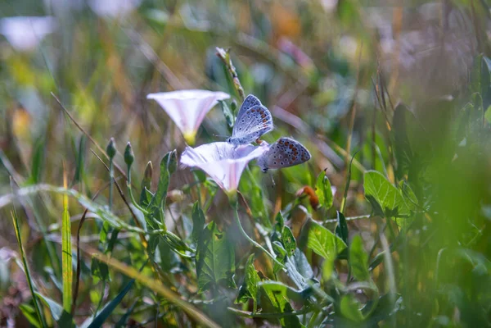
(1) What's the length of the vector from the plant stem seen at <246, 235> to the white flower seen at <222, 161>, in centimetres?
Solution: The vector from the plant stem seen at <246, 235> to the white flower seen at <222, 161> has a length of 2.2 centimetres.
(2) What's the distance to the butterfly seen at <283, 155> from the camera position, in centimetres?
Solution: The butterfly seen at <283, 155> appears at a camera distance of 22.8 centimetres.
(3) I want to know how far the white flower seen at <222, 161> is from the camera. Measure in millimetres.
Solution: Looking through the camera, the white flower seen at <222, 161> is about 220 millimetres away.
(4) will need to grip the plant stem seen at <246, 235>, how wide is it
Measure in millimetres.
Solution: Side to side, the width of the plant stem seen at <246, 235> is about 1 millimetre.
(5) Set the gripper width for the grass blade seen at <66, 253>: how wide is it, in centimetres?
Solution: A gripper closing on the grass blade seen at <66, 253> needs an opening of about 0.3 centimetres.
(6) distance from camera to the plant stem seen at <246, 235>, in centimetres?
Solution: Along the camera's viewing axis, the plant stem seen at <246, 235> is 21.5 centimetres out.
